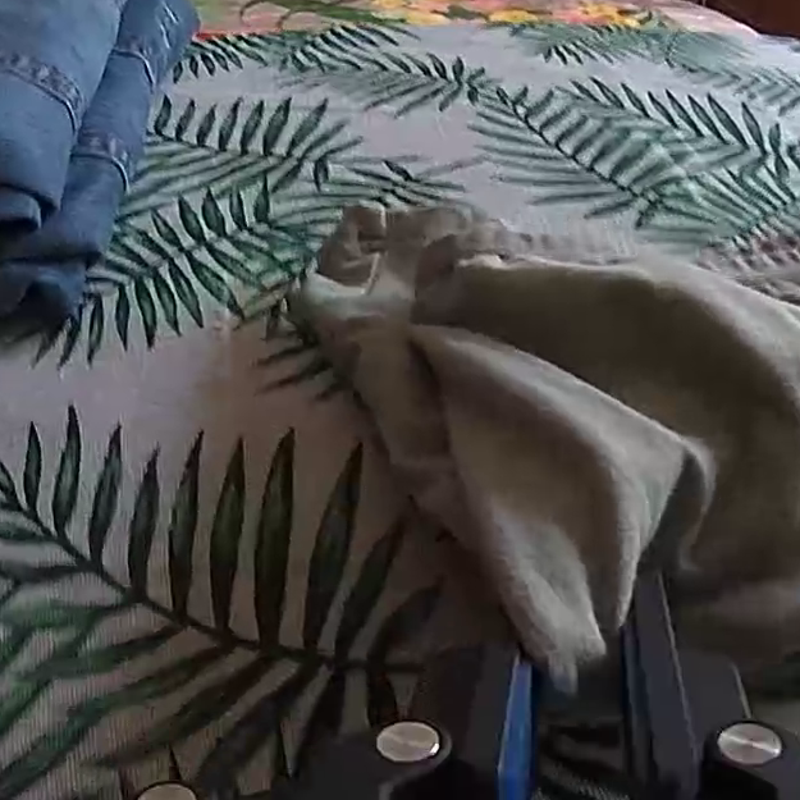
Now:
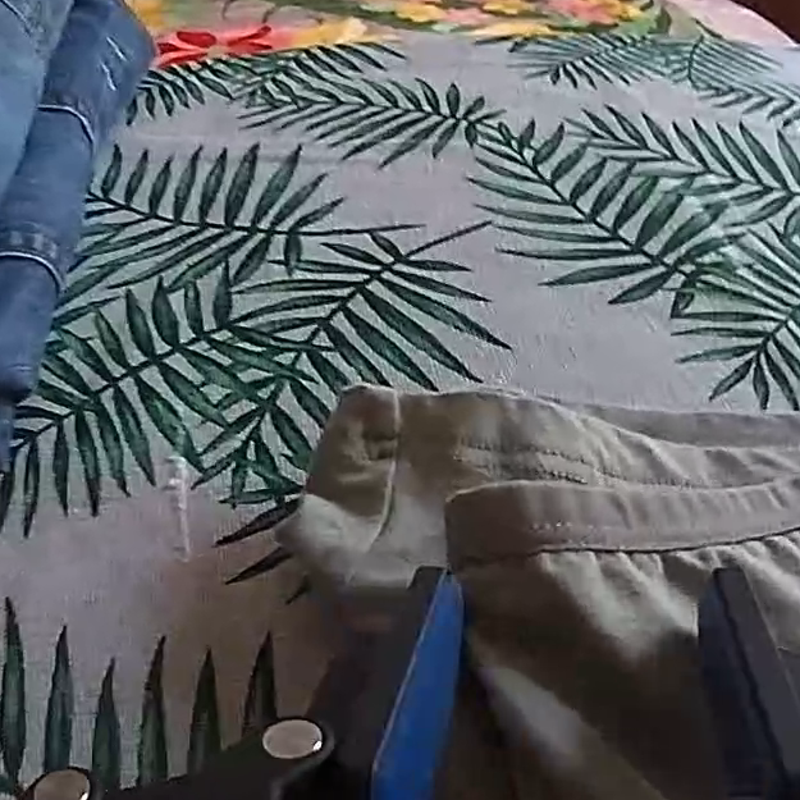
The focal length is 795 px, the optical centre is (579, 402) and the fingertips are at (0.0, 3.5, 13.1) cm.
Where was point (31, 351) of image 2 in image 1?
[103, 230]
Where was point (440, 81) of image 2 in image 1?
[447, 55]
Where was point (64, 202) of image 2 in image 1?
[131, 124]
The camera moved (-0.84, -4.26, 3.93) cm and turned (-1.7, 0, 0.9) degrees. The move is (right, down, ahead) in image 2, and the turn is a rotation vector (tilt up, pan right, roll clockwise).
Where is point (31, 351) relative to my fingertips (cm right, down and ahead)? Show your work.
Match in image 1: (103, 230)
Lens distortion: too large to triangulate
Depth ≈ 15.8 cm
Right of the camera ≈ -13.2 cm
Down from the camera ≈ -1.2 cm
From the fingertips = (right, down, depth) − fingertips = (-13.2, -1.2, 15.8) − (0.0, 3.5, 13.1) = (-13.2, -4.7, 2.7) cm
Between the fingers? no
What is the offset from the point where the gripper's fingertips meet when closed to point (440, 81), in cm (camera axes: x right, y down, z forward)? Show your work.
Match in image 1: (447, 55)
Lens distortion: too large to triangulate
Depth ≈ 31.3 cm
Right of the camera ≈ -5.8 cm
Down from the camera ≈ -13.6 cm
From the fingertips = (right, down, depth) − fingertips = (-5.8, -13.6, 31.3) − (0.0, 3.5, 13.1) = (-5.8, -17.1, 18.2) cm
Between the fingers? no
